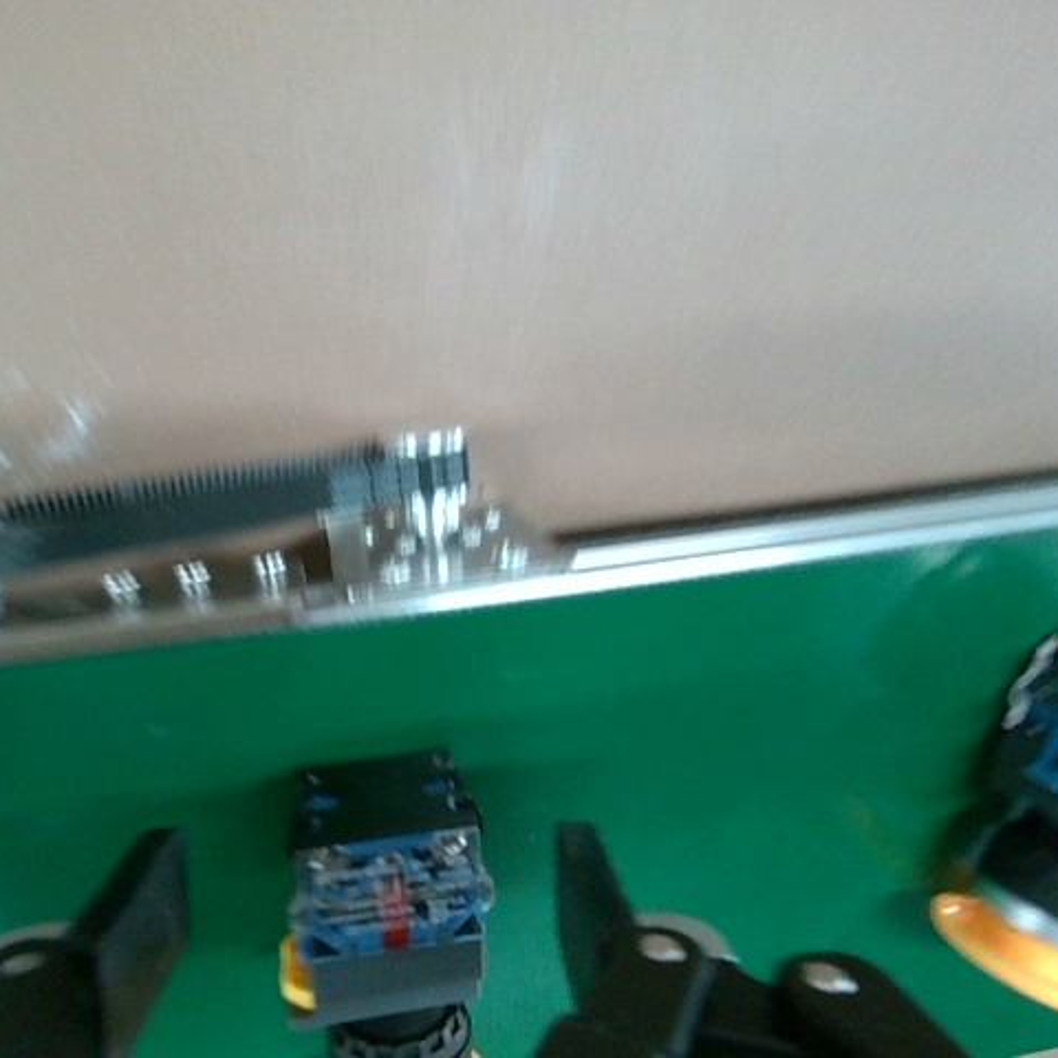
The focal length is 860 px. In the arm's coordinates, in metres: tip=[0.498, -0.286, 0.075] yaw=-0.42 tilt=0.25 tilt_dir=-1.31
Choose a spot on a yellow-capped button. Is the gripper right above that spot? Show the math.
Yellow-capped button: pixel (386, 884)
Going straight down, the gripper lands at: (372, 861)
Gap right in the image ≈ 0.002 m
Gap up in the image ≈ 0.001 m
Image right, in the arm's axes = (cos(yaw), sin(yaw)) = (cos(-0.42), sin(-0.42)) = (0.913, -0.408)
Image up, in the arm's axes = (-sin(yaw), cos(yaw)) = (0.408, 0.913)
Move = gap right × image right + gap up × image up = 0.002 × (0.913, -0.408) + 0.001 × (0.408, 0.913) = (0.002, 0.000) m
Goal = tip + move = (0.498, -0.286) + (0.002, 0.000) = (0.500, -0.286) m
Distance to move = √(0.002² + 0.000²) = 0.002 m
Lined up (within 0.02 m)? 0.002 < 0.02, so yes
